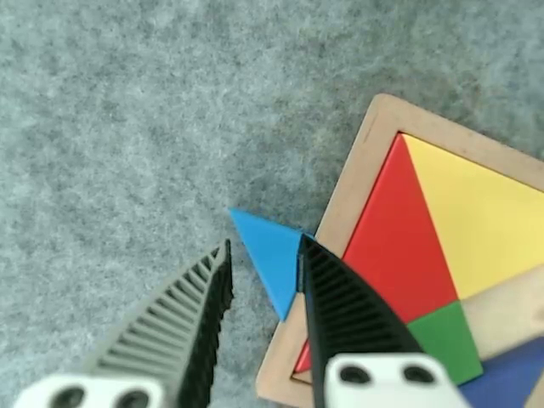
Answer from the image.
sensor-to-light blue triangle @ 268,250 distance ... 13.6 cm
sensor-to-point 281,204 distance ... 14.2 cm
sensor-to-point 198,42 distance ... 13.0 cm
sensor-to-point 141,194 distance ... 13.7 cm
